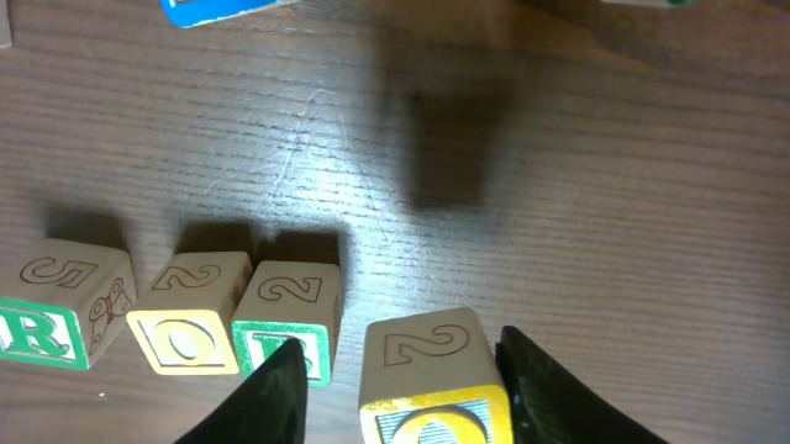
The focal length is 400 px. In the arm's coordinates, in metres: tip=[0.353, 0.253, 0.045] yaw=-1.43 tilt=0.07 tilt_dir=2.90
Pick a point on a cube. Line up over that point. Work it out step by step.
Cube: pixel (432, 387)
Going straight down, the gripper lands at: (390, 367)
Offset right in the image ≈ 0.010 m
Offset up in the image ≈ 0.006 m (as if seen from straight overhead; perspective puts the point's pixel below the landing spot)
Image right, in the arm's axes = (cos(yaw), sin(yaw)) = (cos(-1.43), sin(-1.43)) = (0.140, -0.990)
Image up, in the arm's axes = (-sin(yaw), cos(yaw)) = (0.990, 0.140)
Move = offset right × image right + offset up × image up = 0.010 × (0.140, -0.990) + 0.006 × (0.990, 0.140) = (0.007, -0.009) m
Target = tip + move = (0.353, 0.253) + (0.007, -0.009) = (0.360, 0.244) m
Length of the move = √(0.007² + (-0.009)²) = 0.011 m
Lined up to begin with (within 0.02 m)? 0.011 < 0.02, so yes
